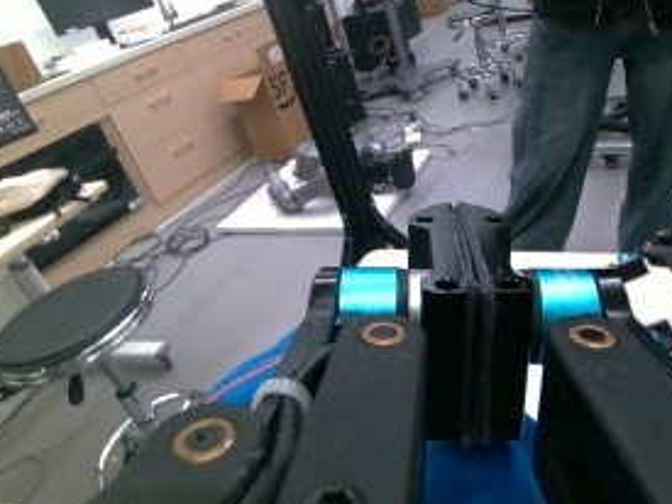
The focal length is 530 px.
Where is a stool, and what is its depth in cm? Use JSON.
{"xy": [62, 333], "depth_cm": 101.2}
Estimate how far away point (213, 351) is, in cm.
176.7
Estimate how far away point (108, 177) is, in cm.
257.2
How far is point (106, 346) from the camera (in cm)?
100.2
